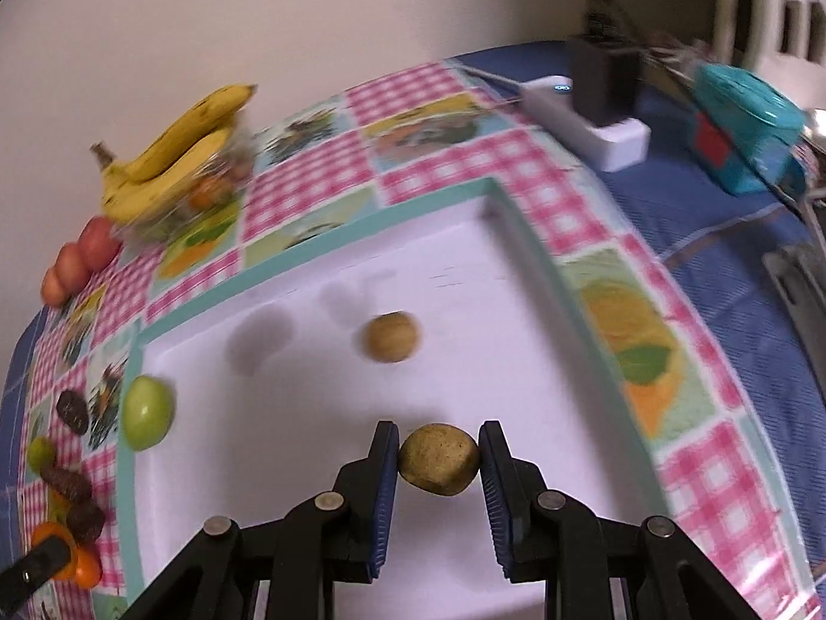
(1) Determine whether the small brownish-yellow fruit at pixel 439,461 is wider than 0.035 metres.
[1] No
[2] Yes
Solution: [1] No
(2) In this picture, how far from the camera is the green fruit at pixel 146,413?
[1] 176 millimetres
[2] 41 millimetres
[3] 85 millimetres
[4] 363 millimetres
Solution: [1] 176 millimetres
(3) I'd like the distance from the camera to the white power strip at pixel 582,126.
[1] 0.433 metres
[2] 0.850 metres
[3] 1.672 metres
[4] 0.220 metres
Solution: [4] 0.220 metres
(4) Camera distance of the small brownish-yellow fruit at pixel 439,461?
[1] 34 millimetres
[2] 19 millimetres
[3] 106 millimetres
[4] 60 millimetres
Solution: [3] 106 millimetres
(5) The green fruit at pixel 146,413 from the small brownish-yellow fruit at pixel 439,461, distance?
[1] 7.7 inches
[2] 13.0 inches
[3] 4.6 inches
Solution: [1] 7.7 inches
